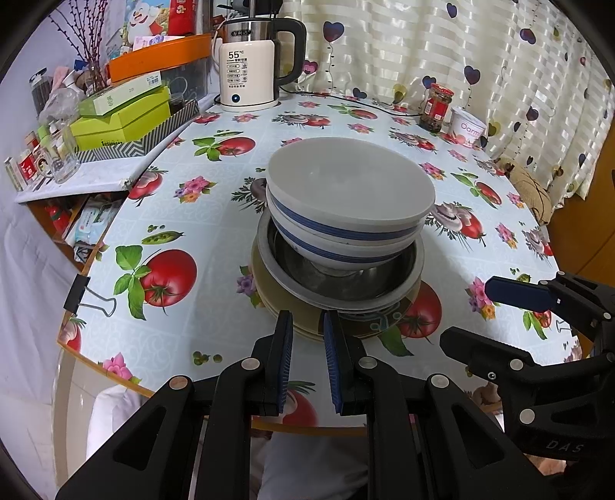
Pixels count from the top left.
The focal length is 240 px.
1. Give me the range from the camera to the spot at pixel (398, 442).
43 mm.
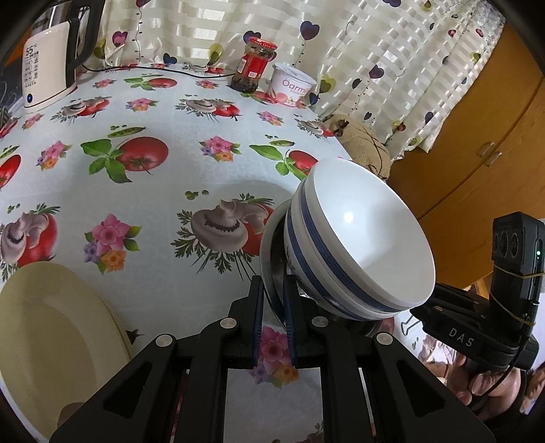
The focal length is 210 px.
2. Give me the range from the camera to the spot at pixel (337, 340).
65 mm.
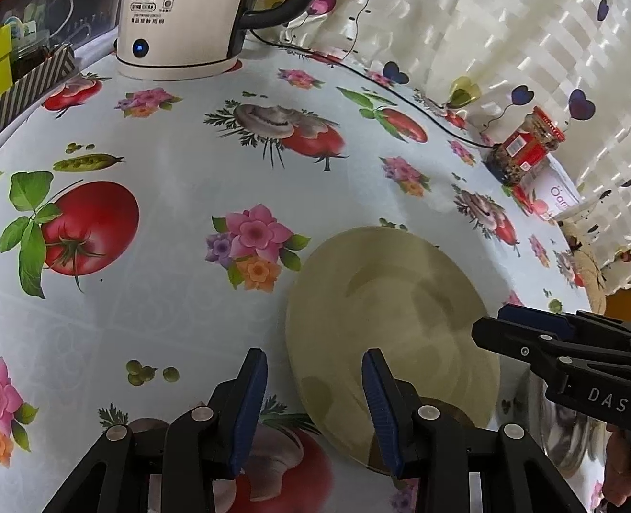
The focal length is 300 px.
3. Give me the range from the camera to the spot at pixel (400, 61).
377 mm.
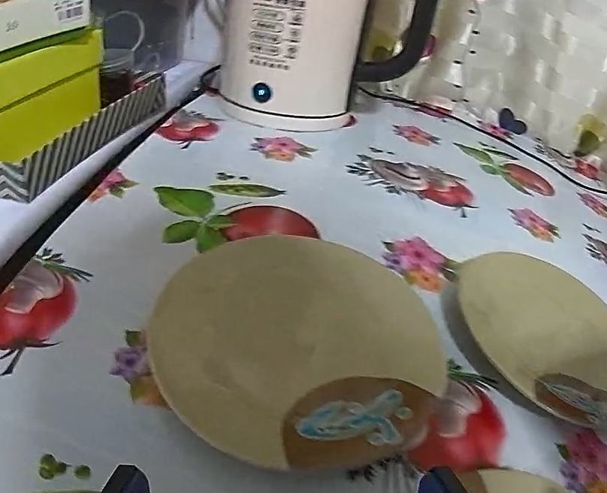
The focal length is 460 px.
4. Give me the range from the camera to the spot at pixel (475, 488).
174 mm.
